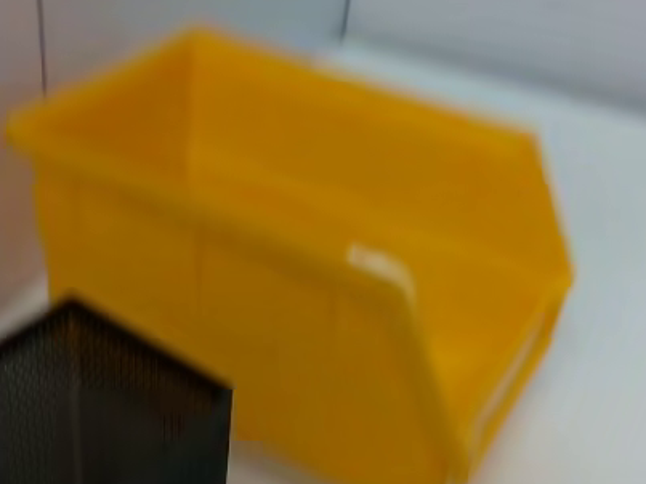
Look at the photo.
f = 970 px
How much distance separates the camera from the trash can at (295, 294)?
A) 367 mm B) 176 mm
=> A
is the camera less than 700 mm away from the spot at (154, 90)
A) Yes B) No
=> A
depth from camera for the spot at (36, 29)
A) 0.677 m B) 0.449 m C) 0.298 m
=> B
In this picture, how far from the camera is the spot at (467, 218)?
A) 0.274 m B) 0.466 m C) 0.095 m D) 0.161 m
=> B
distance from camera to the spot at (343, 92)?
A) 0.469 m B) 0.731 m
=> A
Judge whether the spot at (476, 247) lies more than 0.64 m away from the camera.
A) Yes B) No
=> B
